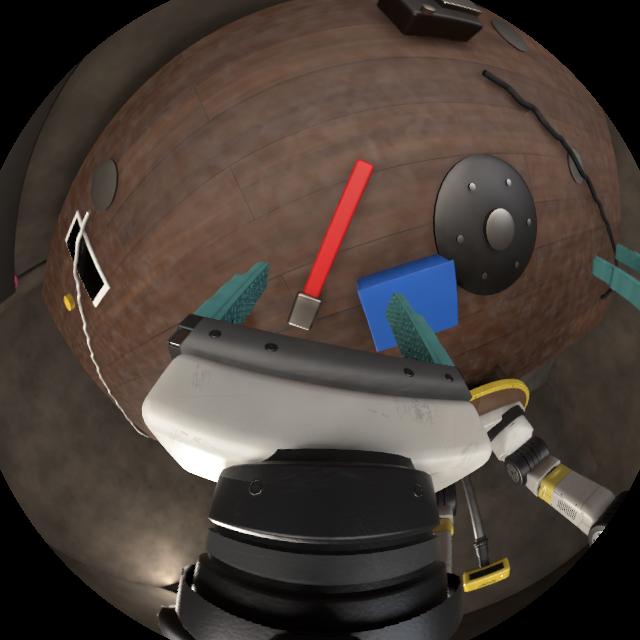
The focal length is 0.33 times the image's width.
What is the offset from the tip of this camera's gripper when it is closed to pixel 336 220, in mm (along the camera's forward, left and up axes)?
(152, -19, 143)

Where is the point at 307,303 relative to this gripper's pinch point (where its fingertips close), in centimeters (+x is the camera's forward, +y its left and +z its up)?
(23.0, 3.3, 0.5)

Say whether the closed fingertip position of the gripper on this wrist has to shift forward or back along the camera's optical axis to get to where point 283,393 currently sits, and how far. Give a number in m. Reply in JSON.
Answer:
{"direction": "back", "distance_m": 0.130}

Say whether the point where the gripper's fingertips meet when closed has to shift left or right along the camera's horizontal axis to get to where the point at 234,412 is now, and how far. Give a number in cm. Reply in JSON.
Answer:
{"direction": "left", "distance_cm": 2.9}

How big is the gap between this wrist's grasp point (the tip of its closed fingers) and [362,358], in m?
0.116

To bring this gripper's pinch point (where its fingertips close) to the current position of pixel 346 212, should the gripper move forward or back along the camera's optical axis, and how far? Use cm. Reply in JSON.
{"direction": "forward", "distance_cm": 14.4}

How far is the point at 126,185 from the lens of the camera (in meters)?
0.285

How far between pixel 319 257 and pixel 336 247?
0.117 feet

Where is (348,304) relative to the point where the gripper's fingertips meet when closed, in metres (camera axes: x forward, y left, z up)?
(0.250, -0.050, 0.005)

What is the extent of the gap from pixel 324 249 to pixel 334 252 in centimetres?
1.9

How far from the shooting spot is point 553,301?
15.02 inches

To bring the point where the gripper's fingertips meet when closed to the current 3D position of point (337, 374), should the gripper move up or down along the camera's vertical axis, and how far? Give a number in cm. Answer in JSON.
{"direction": "down", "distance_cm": 4.4}

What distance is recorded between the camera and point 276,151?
0.931 feet

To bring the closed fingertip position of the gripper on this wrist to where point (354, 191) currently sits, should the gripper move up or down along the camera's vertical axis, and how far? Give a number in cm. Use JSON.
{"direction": "up", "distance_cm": 18.8}

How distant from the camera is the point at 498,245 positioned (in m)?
0.312

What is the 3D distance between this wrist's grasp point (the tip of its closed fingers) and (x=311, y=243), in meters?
0.222

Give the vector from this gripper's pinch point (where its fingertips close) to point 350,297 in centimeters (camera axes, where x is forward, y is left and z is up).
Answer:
(24.2, -5.3, 1.8)

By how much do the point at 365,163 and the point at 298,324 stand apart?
334mm

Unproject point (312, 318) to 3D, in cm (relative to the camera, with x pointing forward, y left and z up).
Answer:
(43.0, 1.5, 0.3)

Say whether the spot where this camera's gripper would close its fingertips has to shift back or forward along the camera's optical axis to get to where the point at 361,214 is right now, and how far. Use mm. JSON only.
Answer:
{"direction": "forward", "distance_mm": 157}
